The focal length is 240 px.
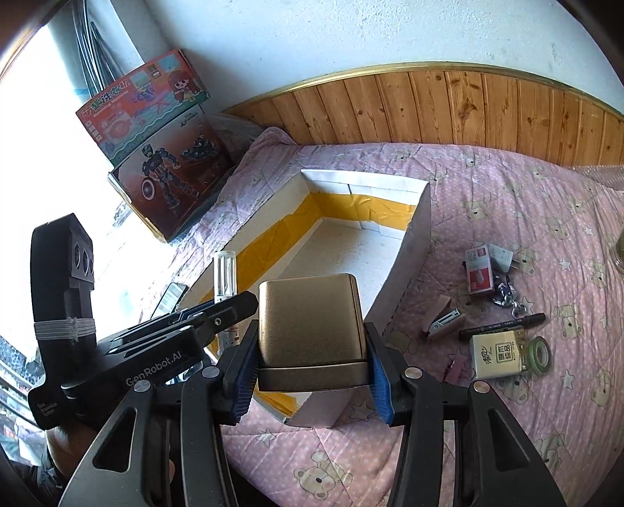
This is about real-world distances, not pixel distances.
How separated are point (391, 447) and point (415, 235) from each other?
0.243 m

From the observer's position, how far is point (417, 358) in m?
0.255

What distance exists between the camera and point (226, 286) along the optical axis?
17.1 centimetres

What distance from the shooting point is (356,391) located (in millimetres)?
256

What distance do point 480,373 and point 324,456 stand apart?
19.9 cm

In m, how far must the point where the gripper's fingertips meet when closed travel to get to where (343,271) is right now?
0.253

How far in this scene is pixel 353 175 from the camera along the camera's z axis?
0.330m

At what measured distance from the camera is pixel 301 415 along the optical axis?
0.162 meters

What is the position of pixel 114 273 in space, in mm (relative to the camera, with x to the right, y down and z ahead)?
(-880, 41, 807)

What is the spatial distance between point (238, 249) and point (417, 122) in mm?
546

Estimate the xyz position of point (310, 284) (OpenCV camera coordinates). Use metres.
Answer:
(-0.001, 0.009, 0.108)

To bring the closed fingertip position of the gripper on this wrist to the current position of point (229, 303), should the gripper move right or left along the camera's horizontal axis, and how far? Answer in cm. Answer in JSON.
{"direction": "left", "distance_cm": 5.8}

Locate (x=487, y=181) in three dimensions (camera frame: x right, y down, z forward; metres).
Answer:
(0.368, -0.173, 0.382)

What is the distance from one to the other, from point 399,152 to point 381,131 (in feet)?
0.342

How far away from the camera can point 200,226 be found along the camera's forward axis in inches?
25.50

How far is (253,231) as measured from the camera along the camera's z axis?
1.156ft

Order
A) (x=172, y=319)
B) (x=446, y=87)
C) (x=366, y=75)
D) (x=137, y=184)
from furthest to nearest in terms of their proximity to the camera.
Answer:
1. (x=137, y=184)
2. (x=366, y=75)
3. (x=446, y=87)
4. (x=172, y=319)

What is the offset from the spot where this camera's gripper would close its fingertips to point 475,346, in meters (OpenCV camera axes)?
(0.182, 0.056, 0.083)

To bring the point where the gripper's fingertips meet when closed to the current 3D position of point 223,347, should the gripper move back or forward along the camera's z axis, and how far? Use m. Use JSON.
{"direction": "forward", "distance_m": 0.036}

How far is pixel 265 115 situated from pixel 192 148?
29.5 centimetres

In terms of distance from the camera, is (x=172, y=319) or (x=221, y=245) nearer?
(x=172, y=319)

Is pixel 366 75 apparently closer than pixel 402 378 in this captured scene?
No

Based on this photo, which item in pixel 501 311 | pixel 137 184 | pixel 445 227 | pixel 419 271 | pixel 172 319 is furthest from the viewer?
pixel 137 184

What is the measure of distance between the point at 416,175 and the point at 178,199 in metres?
0.747

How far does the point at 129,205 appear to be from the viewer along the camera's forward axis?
589mm

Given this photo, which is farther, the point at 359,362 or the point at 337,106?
the point at 337,106

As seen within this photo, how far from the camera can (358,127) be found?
2.015 ft
